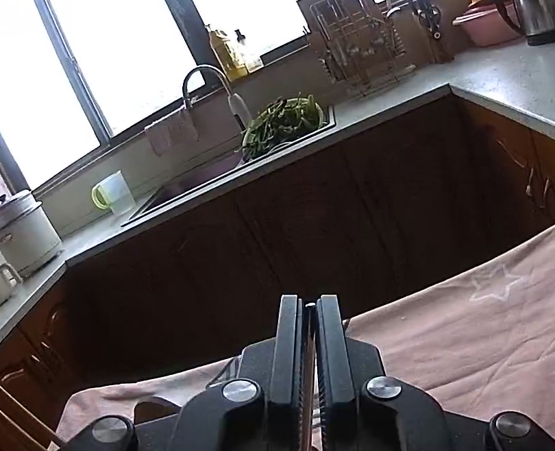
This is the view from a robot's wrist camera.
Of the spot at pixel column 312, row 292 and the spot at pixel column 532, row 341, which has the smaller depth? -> It's the spot at pixel column 532, row 341.
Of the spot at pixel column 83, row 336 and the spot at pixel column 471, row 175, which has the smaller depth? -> It's the spot at pixel column 471, row 175.
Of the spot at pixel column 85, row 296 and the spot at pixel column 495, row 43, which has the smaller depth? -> It's the spot at pixel column 495, row 43.
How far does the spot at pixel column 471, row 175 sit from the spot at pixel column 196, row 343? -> 3.6 ft or so.
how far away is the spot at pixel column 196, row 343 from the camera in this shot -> Around 4.9 ft.
